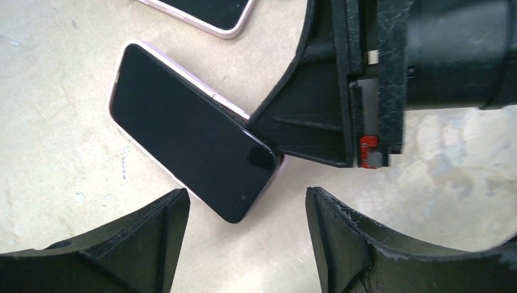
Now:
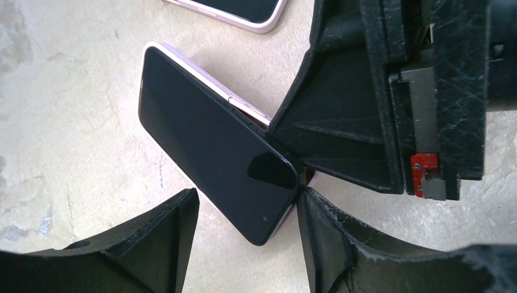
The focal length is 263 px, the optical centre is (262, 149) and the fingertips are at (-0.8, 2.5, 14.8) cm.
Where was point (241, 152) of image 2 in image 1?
[224, 142]
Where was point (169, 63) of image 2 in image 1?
[154, 61]
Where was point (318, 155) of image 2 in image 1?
[290, 142]
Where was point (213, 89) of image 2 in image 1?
[198, 87]
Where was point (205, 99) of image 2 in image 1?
[191, 95]
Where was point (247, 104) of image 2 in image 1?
[228, 101]
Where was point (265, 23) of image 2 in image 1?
[230, 30]
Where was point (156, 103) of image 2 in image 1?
[133, 97]
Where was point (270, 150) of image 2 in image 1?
[253, 139]
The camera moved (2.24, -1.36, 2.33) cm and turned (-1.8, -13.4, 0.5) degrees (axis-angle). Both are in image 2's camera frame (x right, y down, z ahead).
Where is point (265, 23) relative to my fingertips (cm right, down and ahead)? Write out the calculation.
Match in image 1: (230, 30)
Lens distortion: small
With the camera's turn undone = (230, 30) rotated by (1.8, 13.4, -0.5) degrees = (291, 20)
Shift in x = 291 - 265 = 26 px
Pixels from centre = 291 - 262 = 29 px
Depth = (focal length × move right - pixels from centre × move ahead) / shift = (263 × 2.24 - 29 × 2.33) / 26 = (589.12 - 67.57) / 26 = 521.55 / 26 = 20.1 cm
Right of the camera = (x - centre x) × depth / focal length = (265 - 262) × 20.1 / 263 = 0.2 cm
Down from the camera = (y - centre y) × depth / focal length = (23 - 149) × 20.1 / 263 = -9.6 cm
Offset = (right, down, depth) - fingertips = (0.2, -9.6, 20.1) - (-0.8, 2.5, 14.8) = (1.0, -12.1, 5.3) cm
Between the fingers? no
